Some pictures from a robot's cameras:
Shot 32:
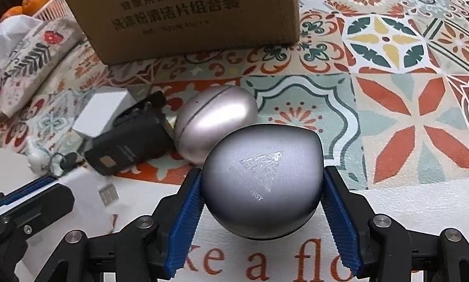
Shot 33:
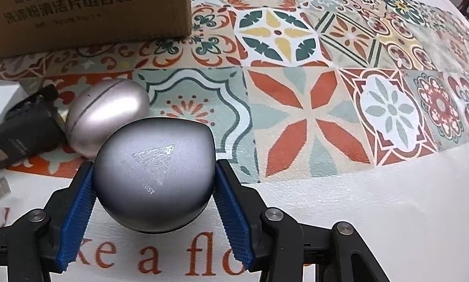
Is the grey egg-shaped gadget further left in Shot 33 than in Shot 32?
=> Yes.
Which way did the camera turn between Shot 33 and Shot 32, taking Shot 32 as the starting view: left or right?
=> Right.
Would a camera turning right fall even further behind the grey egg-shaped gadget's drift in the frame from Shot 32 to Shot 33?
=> Yes.
